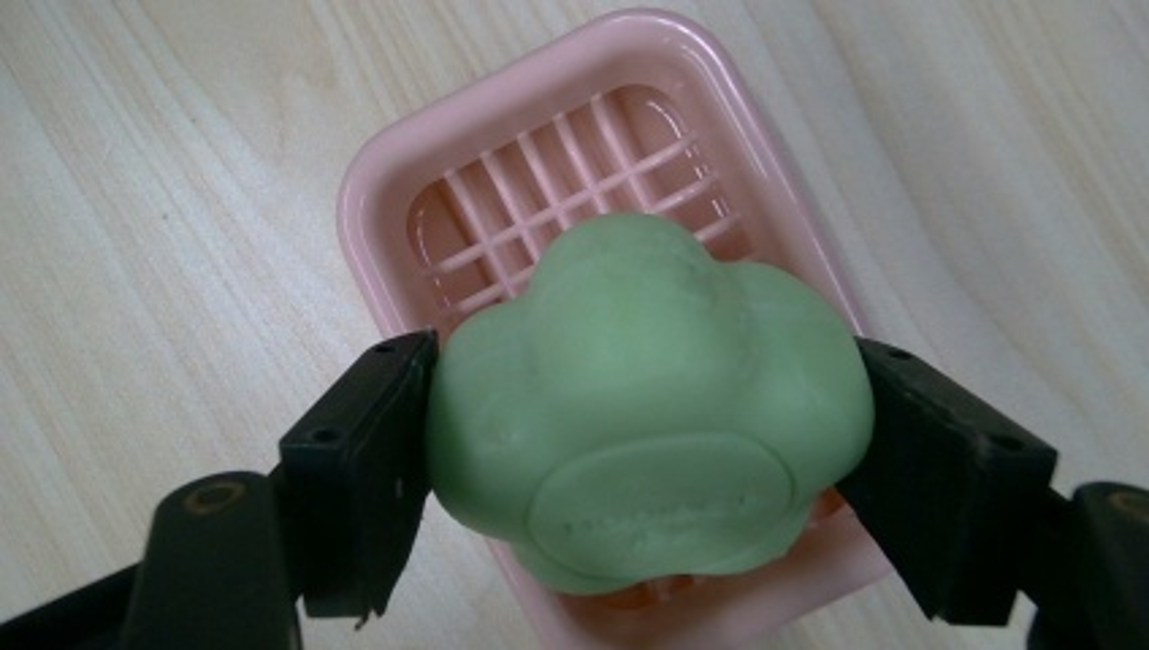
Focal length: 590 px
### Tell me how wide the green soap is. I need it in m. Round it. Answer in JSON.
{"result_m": 0.05}

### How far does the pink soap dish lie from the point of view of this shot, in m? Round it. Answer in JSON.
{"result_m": 0.13}

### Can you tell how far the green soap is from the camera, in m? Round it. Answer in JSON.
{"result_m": 0.07}

